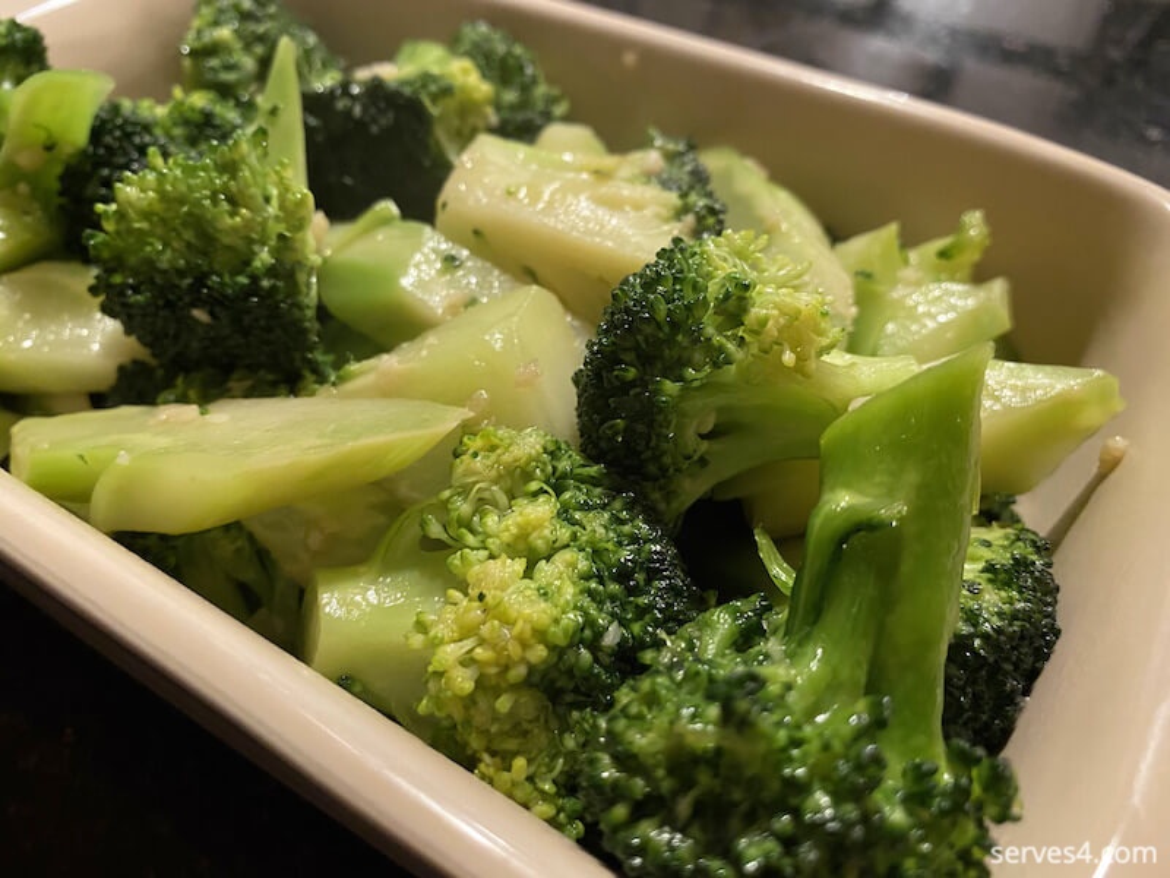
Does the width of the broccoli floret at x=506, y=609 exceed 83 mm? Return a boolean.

False

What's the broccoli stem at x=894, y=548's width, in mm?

~18 mm.

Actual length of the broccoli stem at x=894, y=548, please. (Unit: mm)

~45 mm.

